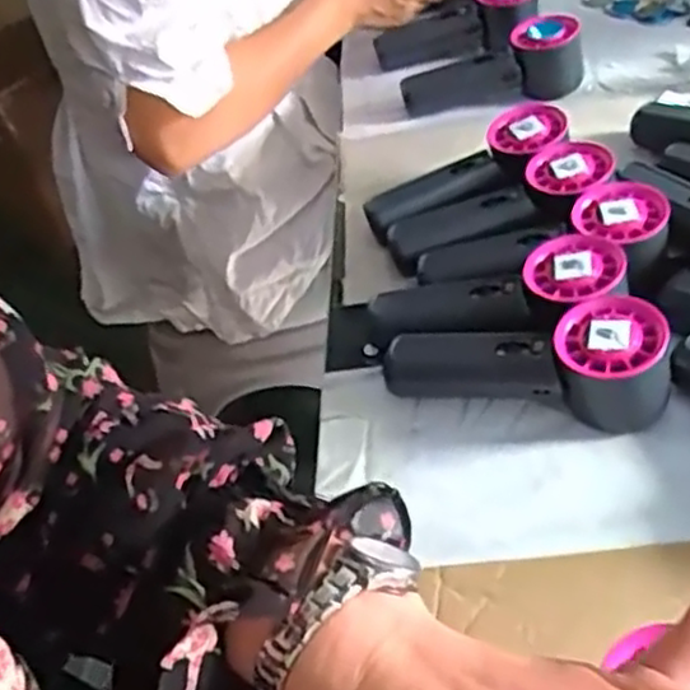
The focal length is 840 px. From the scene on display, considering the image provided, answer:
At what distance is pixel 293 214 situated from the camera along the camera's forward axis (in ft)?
2.808

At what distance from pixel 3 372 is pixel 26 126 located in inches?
59.33

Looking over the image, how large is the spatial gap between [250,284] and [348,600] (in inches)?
23.50

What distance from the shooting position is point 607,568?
39.8 centimetres

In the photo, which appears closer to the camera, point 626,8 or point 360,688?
point 360,688

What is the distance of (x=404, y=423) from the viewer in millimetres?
489

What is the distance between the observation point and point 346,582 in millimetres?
281

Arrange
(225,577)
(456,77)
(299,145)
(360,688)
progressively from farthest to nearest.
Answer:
(299,145) → (456,77) → (225,577) → (360,688)

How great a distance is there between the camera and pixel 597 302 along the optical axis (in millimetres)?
447

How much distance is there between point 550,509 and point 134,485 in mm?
220

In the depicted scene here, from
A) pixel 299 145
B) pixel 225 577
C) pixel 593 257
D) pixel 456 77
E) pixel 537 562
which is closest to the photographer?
pixel 225 577

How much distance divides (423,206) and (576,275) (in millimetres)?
149

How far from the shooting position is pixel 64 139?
878mm

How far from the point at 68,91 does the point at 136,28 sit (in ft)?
0.743

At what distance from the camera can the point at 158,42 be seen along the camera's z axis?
63.2cm

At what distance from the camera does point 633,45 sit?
0.756m

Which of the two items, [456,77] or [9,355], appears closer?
[9,355]

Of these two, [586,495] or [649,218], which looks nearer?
[586,495]

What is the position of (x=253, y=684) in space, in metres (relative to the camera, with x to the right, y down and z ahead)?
(-0.029, 0.110, 0.281)

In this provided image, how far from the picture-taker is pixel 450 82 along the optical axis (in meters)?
0.748

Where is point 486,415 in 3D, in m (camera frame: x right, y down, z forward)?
(0.081, 0.040, 0.476)

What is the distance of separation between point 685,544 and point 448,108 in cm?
44.5

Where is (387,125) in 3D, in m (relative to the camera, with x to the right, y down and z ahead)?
(0.038, -0.194, 0.727)
